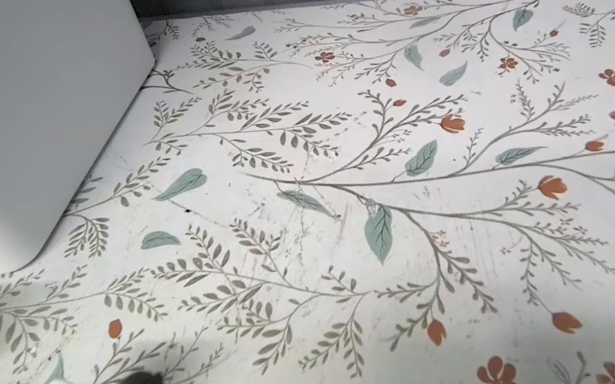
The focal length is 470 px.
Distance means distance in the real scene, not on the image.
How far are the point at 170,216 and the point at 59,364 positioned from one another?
0.08 meters

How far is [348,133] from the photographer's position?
30.6cm

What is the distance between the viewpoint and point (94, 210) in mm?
313

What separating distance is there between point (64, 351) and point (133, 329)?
0.103 ft

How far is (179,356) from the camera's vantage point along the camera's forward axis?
0.24m

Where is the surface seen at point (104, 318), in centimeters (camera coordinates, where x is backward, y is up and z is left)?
(-26.1, -5.6, 9.6)

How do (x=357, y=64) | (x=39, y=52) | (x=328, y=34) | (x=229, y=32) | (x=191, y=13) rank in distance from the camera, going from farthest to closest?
(x=191, y=13)
(x=229, y=32)
(x=328, y=34)
(x=357, y=64)
(x=39, y=52)

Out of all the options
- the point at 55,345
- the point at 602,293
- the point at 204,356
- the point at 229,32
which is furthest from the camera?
the point at 229,32

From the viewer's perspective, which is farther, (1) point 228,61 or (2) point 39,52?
(1) point 228,61

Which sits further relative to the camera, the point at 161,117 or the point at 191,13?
the point at 191,13

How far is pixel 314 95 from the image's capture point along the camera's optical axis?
0.34 metres

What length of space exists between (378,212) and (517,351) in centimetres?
9.7

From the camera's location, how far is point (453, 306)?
0.706ft

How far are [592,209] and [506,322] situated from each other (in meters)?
0.08

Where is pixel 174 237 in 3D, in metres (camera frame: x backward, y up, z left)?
(-0.285, -0.022, 0.071)

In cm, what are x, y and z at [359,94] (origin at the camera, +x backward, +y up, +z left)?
(-32.9, 6.6, -3.8)

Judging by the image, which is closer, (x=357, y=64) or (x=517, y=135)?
(x=517, y=135)

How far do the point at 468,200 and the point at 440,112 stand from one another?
0.07 m

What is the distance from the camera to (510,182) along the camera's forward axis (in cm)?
25.0

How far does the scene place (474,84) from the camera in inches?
12.13

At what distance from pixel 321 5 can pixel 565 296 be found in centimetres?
32.2

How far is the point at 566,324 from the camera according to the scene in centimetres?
19.6

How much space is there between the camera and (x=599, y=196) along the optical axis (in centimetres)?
22.9
